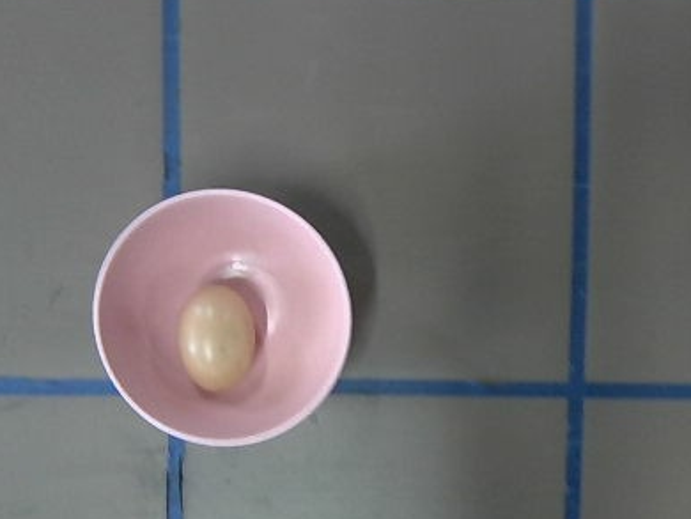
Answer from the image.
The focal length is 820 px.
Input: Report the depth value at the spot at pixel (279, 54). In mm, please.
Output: 493 mm
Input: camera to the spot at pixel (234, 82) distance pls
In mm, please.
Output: 495 mm
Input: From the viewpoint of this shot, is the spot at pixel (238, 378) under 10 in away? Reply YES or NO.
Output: NO
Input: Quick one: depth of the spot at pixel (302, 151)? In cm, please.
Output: 49.2 cm
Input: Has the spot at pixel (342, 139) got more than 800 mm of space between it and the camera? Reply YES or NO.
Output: NO
